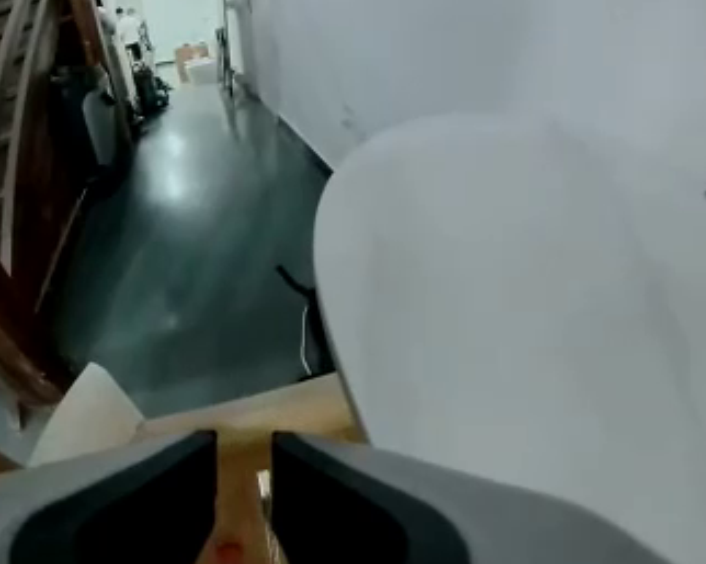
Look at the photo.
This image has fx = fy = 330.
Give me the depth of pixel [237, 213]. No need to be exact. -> 162 centimetres
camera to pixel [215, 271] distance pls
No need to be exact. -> 131 centimetres
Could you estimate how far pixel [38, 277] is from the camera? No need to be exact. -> 90 centimetres
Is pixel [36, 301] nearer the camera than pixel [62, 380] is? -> Nope
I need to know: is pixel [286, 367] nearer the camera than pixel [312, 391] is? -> Nope
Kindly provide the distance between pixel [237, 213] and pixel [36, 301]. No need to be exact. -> 105 centimetres
